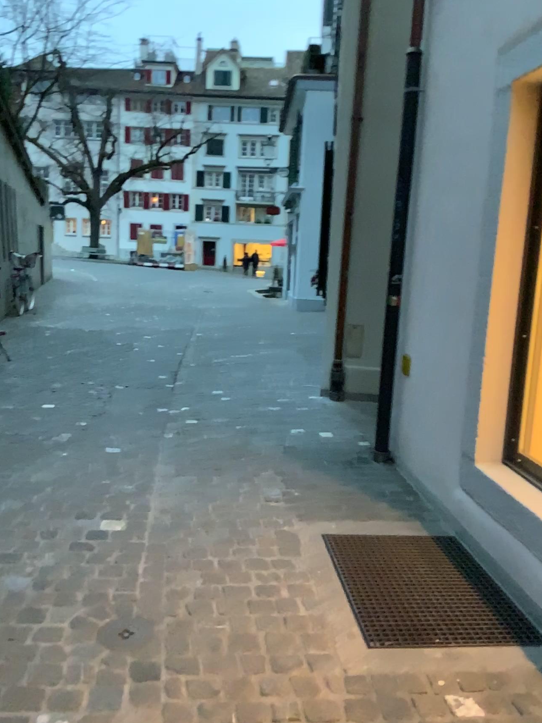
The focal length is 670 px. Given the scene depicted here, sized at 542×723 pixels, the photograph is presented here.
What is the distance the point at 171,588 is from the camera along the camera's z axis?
258cm

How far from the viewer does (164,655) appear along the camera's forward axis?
216 cm

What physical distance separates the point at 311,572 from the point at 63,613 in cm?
99

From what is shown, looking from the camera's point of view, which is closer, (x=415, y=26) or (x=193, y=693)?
(x=193, y=693)

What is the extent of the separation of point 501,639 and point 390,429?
2.09 metres

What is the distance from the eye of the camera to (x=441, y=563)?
295cm

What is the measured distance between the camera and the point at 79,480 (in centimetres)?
365

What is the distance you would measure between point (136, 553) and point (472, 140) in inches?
97.5

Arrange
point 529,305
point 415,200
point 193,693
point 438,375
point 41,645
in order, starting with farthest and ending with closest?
1. point 415,200
2. point 438,375
3. point 529,305
4. point 41,645
5. point 193,693

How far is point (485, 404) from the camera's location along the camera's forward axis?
3148 millimetres

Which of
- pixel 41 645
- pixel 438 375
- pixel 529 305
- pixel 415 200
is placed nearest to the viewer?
pixel 41 645

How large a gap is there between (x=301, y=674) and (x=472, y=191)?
7.52 feet

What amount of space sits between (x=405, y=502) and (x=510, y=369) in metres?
1.02

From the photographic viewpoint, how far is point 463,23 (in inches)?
134

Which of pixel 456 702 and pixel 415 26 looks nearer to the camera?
pixel 456 702

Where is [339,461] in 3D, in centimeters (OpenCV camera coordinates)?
(44, 64, 429)

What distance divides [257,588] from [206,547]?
1.37 feet

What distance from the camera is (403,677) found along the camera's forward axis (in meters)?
2.12

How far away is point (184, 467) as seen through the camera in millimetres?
4008

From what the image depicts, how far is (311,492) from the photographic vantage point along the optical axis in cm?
372

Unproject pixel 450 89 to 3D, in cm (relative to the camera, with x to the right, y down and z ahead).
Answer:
(99, -150, 367)

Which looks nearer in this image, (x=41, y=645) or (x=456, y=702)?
(x=456, y=702)

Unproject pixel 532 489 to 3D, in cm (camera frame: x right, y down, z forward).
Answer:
(104, 51, 268)
